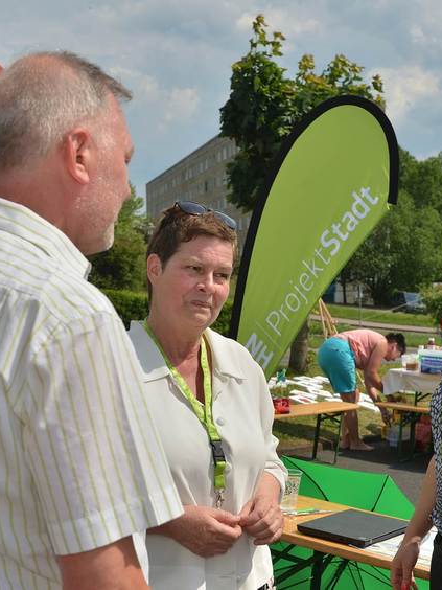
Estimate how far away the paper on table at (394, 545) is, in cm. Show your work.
Opposite edges: (364, 548), (431, 558)
Real size ~ 26.0 cm
Apparent size = sqrt((431 - 364)**2 + (558 - 548)**2) = 68 px
Focal length ~ 850 px
Distance = focal length * real size / apparent size = 850 * 26.0 / 68 = 325.0 cm
